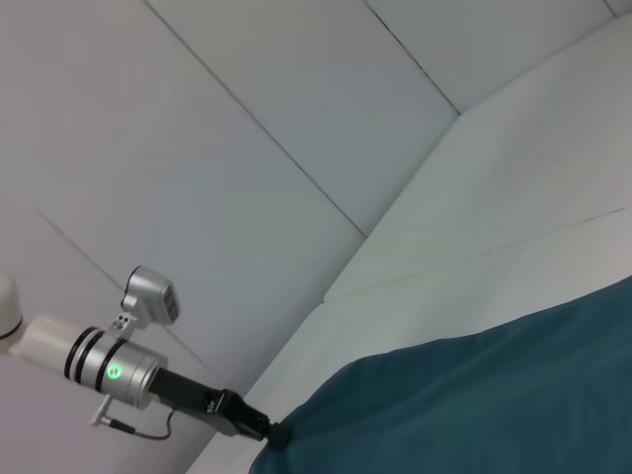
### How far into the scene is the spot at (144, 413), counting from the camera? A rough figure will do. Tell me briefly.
Approximately 96cm.

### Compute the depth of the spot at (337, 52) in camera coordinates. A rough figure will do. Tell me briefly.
Approximately 127cm.

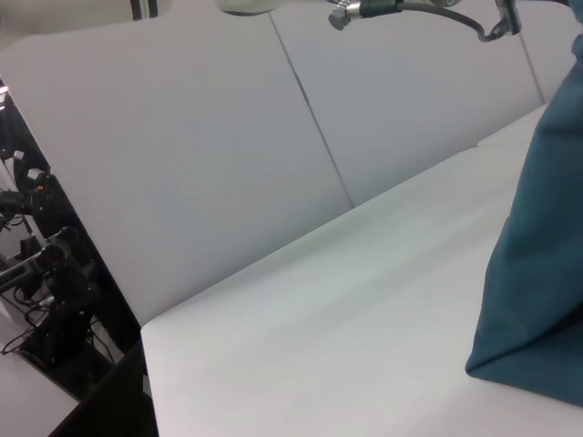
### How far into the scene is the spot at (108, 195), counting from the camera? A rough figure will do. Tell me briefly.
Approximately 80cm.

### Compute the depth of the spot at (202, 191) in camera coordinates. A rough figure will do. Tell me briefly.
Approximately 86cm.

